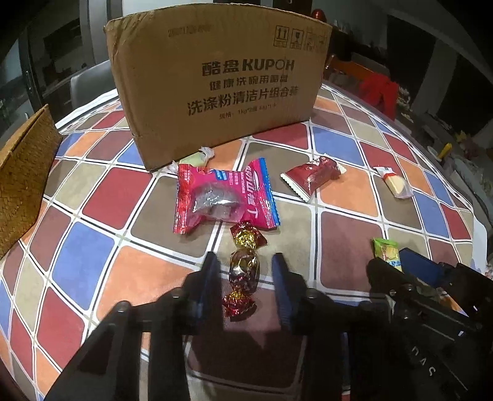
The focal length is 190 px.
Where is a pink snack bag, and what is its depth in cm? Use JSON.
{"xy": [233, 196], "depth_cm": 12.7}
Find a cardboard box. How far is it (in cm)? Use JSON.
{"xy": [211, 74], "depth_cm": 12.6}
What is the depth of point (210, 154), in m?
0.182
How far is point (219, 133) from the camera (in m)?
0.182
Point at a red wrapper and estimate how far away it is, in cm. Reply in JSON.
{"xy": [307, 177], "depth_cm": 15.6}
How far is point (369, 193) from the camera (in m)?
0.171
